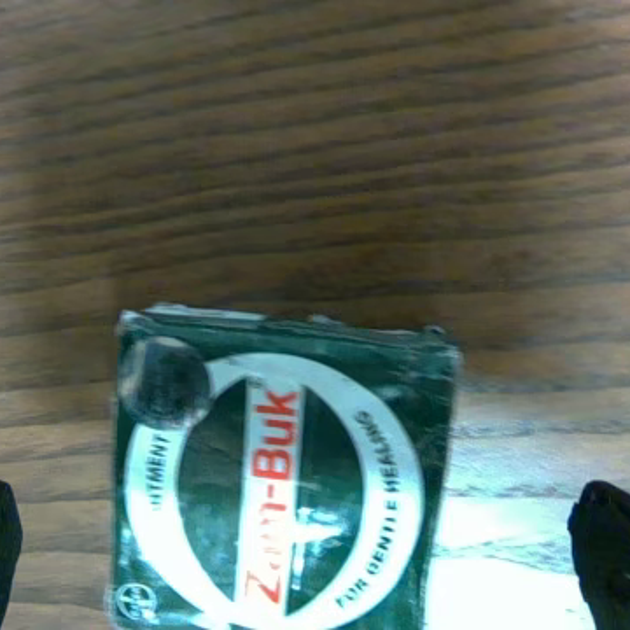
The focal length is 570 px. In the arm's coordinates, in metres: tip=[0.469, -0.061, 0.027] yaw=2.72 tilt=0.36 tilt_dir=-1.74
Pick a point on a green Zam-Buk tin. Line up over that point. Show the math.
Green Zam-Buk tin: pixel (282, 413)
Where the gripper would land: (288, 498)
Error right in the picture ≈ -0.001 m
Error up in the picture ≈ 0.016 m
Picture right, in the arm's axes = (cos(yaw), sin(yaw)) = (cos(2.72), sin(2.72)) = (-0.912, 0.409)
Picture up, in the arm's axes = (-sin(yaw), cos(yaw)) = (-0.409, -0.912)
Move = error right · picture right + error up · picture up = -0.001 · (-0.912, 0.409) + 0.016 · (-0.409, -0.912) = (-0.006, -0.015) m
New position = tip + move = (0.469, -0.061) + (-0.006, -0.015) = (0.463, -0.076) m
Length of the move = √((-0.006)² + (-0.015)²) = 0.016 m
Lined up before moving (within 0.02 m)? 0.016 < 0.02, so yes
